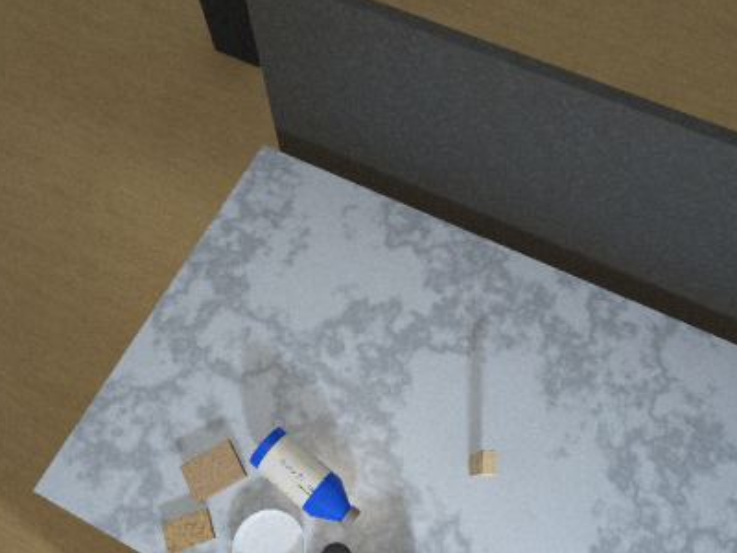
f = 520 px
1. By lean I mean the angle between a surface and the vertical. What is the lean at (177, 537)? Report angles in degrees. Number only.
89
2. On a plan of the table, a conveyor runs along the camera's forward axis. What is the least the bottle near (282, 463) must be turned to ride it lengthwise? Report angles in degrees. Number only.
54
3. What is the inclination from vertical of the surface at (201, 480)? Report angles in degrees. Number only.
90
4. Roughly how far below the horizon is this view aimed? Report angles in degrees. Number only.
66
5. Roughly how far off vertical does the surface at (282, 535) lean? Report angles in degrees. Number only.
90
